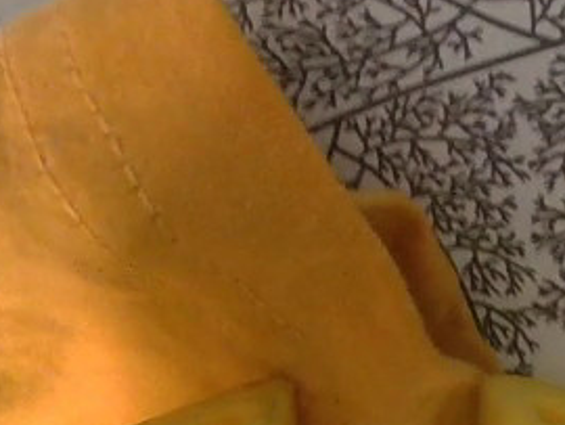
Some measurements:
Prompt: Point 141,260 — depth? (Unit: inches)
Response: About 3.7 inches from the camera.

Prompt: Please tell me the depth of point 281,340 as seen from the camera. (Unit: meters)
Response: I'd estimate 0.092 meters.

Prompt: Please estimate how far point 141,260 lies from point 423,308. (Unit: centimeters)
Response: Best guess: 3.3 centimeters.

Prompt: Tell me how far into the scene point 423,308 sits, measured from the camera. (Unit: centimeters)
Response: Around 9.7 centimeters.

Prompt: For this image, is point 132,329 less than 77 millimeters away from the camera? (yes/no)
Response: No.

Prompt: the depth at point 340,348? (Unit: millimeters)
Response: It's 91 millimeters away.

